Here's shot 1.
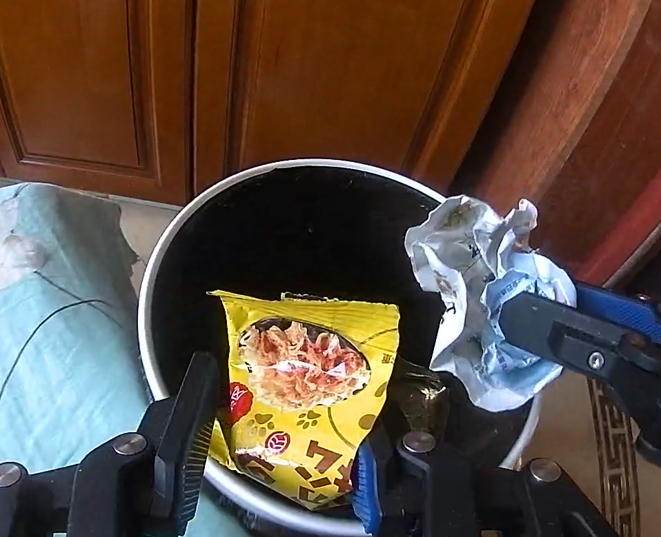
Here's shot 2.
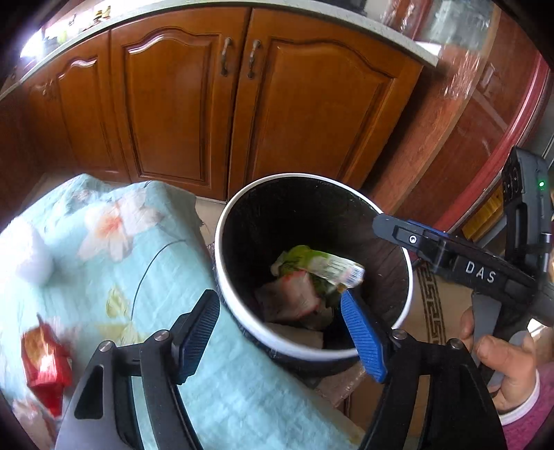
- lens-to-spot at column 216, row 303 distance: 0.105 m
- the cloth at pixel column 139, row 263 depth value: 0.149 m
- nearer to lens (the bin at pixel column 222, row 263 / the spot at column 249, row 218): the bin at pixel column 222, row 263
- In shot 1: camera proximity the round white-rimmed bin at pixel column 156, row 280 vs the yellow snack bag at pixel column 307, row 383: the yellow snack bag
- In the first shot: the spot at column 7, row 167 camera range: 0.689 m
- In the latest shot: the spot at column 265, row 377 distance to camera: 0.121 m
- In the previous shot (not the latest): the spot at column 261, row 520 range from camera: 0.137 m
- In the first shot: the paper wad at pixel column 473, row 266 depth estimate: 0.156 m
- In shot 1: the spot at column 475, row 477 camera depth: 0.076 m
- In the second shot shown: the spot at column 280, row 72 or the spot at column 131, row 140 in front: the spot at column 280, row 72
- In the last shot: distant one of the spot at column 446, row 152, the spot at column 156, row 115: the spot at column 156, row 115
